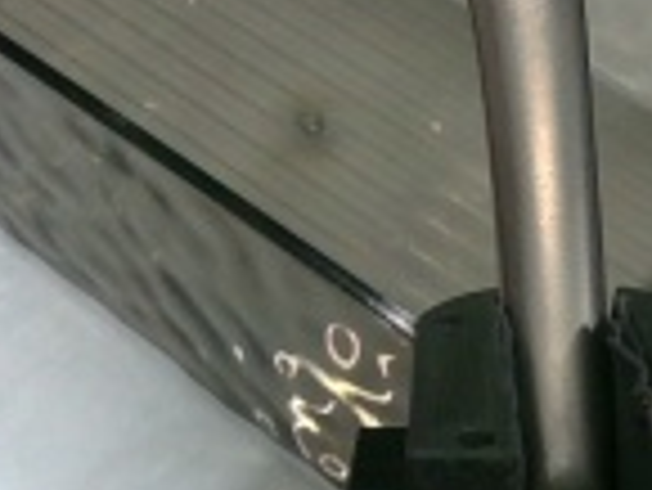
Prompt: What's the as-the-crow-flies distance from the spot at 505,325 to the spot at 137,218?
A) 0.06 m
B) 0.11 m
C) 0.21 m
D) 0.03 m
Response: B

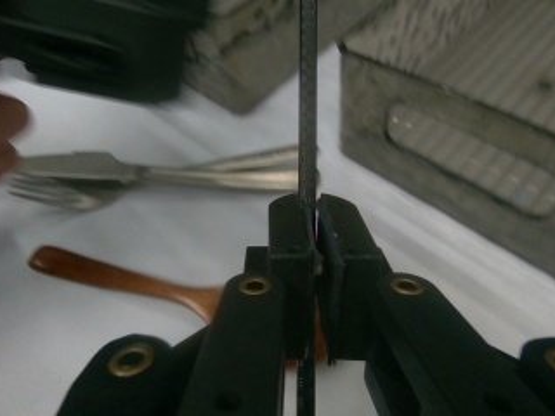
Prompt: What's the as-the-crow-flies distance from the spot at 196,290 to the spot at 51,266?
A) 0.09 m
B) 0.20 m
C) 0.43 m
D) 0.93 m
Response: A

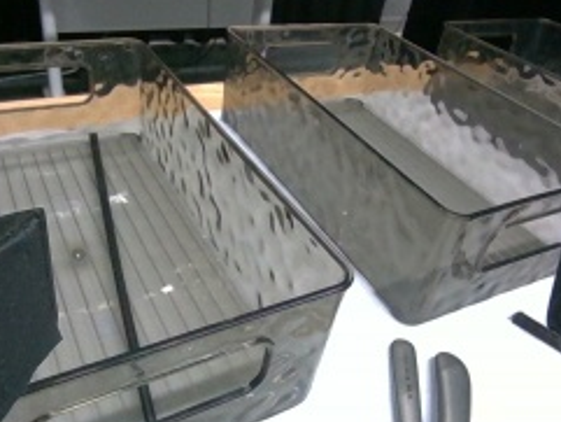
Prompt: What's the as-the-crow-flies distance from the spot at 524,266 to the spot at 531,26?
A) 0.38 m
B) 0.14 m
C) 0.19 m
D) 0.27 m
Response: A

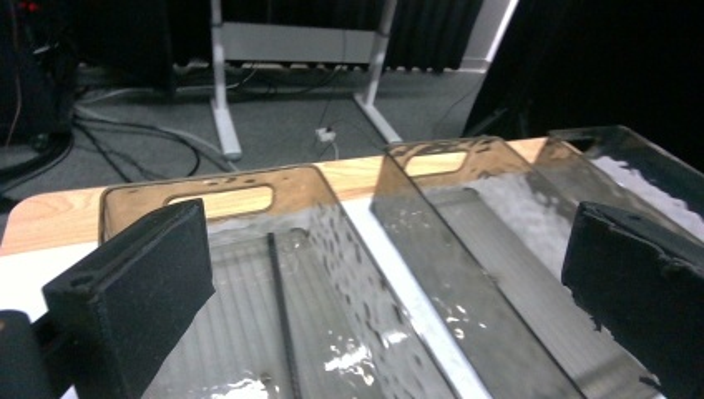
Prompt: What's the as-the-crow-flies distance from the spot at 87,110 to the spot at 105,178?
A) 0.14 m
B) 0.47 m
C) 0.85 m
D) 0.26 m
Response: B

